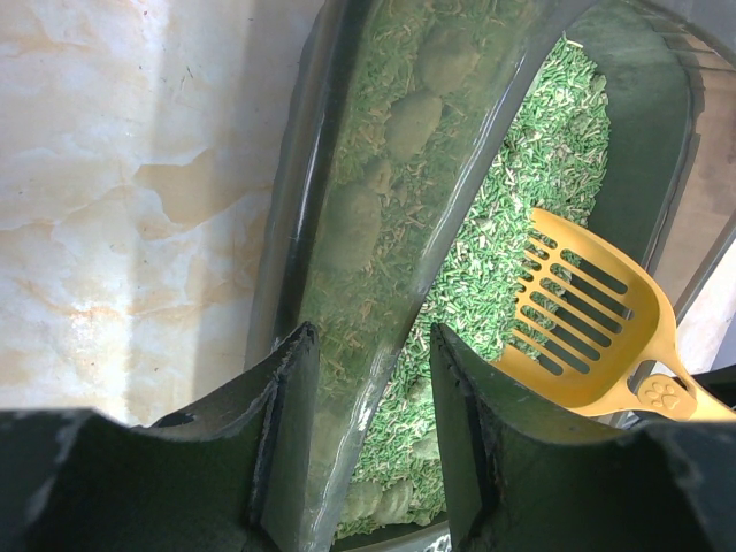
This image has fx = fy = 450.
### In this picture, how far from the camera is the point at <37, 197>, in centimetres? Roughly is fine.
Somewhere near 15 centimetres.

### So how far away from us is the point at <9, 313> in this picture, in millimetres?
About 161 millimetres from the camera.

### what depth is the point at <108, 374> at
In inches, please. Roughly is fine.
Approximately 7 inches.

